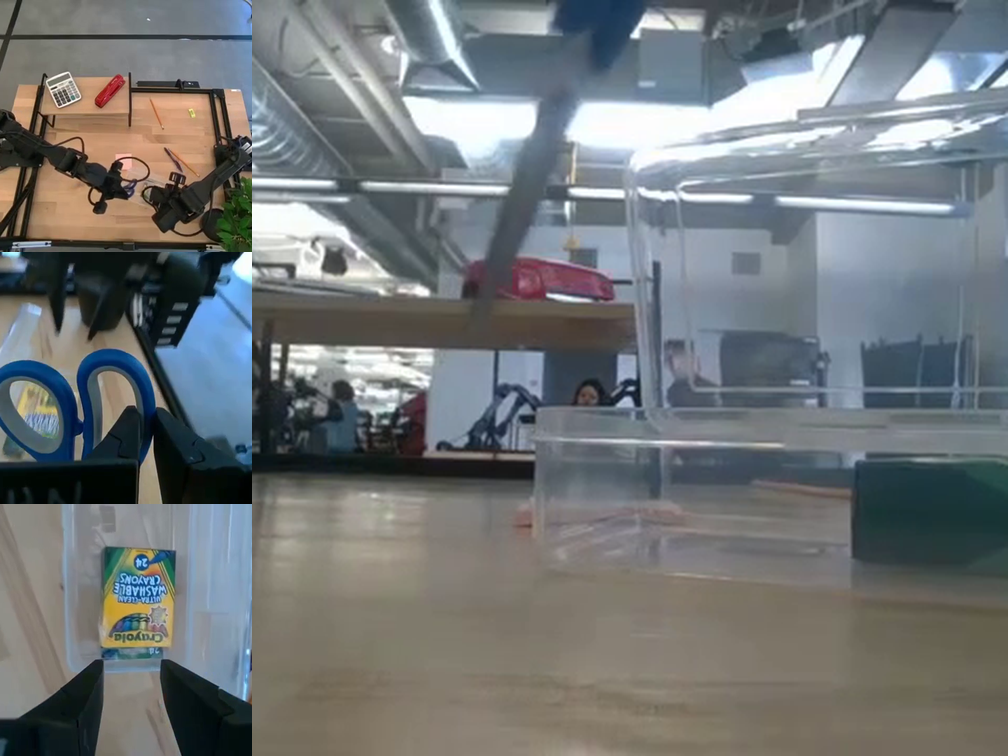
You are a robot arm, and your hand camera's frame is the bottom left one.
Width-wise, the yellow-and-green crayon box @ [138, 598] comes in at 7.3 centimetres.
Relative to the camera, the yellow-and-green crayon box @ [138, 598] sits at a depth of 22.6 centimetres.
